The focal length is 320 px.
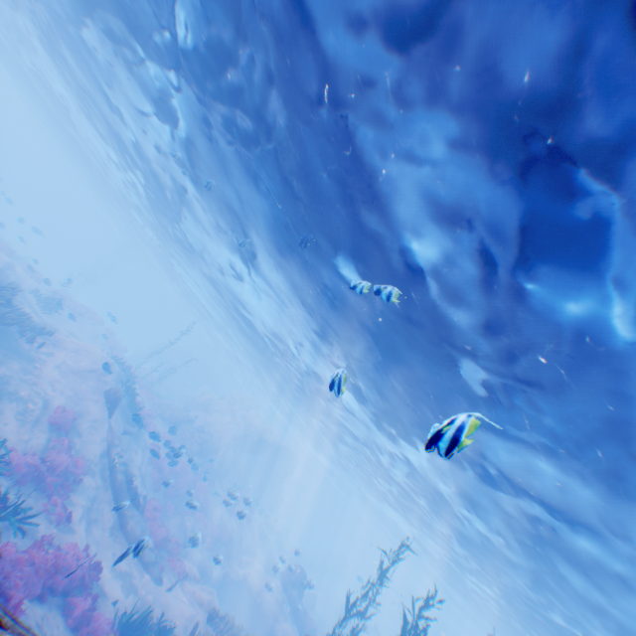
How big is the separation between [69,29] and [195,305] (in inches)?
1366

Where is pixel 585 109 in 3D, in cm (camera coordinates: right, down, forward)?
(384, -298, 456)

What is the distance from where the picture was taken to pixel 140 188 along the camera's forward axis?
27.3m

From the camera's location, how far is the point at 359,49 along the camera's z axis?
6.38 m

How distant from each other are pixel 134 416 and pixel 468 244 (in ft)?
50.9

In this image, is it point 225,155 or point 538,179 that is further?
point 225,155

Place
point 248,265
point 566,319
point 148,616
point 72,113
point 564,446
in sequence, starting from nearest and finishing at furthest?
1. point 566,319
2. point 564,446
3. point 148,616
4. point 248,265
5. point 72,113

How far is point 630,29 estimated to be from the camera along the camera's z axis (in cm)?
385

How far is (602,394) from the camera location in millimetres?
7180

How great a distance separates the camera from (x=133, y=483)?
642 inches

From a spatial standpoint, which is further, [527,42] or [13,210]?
[13,210]

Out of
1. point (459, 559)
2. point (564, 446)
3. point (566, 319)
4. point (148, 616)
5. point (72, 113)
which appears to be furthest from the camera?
point (72, 113)

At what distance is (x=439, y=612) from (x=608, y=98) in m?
92.4

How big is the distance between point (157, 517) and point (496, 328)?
18.8 m

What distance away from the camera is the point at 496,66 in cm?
498

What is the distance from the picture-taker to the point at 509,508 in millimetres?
14008

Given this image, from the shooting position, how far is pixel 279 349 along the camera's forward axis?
2661cm

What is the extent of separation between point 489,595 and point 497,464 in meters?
23.4

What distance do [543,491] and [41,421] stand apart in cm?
2018

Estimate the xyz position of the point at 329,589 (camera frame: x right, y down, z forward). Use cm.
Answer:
(145, 3448, 4034)

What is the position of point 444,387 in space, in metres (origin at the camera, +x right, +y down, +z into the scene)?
(4.69, 2.56, 11.77)

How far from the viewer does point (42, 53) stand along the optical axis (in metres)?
23.6

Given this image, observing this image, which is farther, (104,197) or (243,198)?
(104,197)
